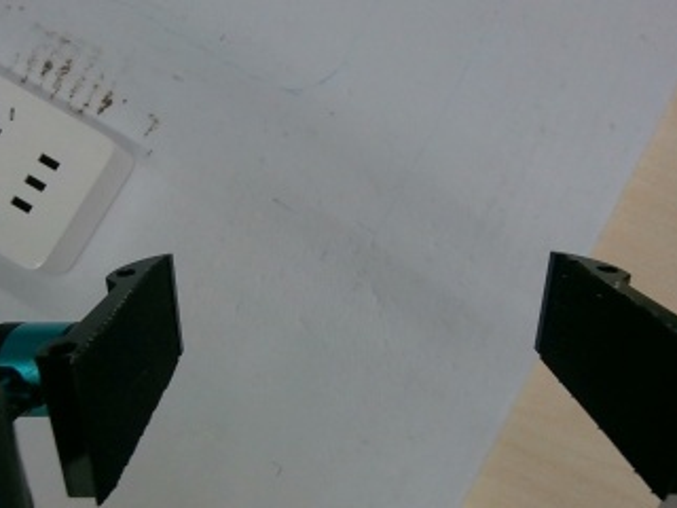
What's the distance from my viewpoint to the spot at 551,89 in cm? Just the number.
29.7
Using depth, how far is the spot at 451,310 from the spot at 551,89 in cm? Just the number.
15.4
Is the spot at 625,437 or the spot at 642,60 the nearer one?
spot at 625,437
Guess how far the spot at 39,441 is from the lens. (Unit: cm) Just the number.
25.5
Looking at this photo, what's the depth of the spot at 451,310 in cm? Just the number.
27.8
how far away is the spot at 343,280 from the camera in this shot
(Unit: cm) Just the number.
27.6
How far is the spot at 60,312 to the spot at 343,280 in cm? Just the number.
17.0
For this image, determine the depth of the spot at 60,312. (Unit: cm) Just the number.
26.4
